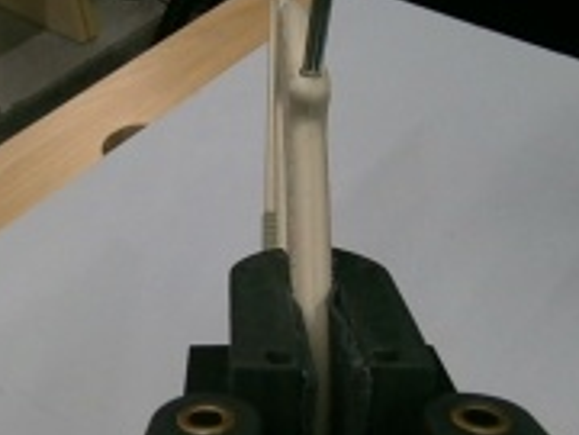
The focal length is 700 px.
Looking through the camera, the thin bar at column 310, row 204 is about 9.8 cm away.
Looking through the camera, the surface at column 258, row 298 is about 9.5 cm away.
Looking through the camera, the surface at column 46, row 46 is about 171.2 cm away.
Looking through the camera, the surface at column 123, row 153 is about 46.9 cm away.
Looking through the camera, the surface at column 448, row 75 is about 52.3 cm away.
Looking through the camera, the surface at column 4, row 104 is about 155.1 cm away.
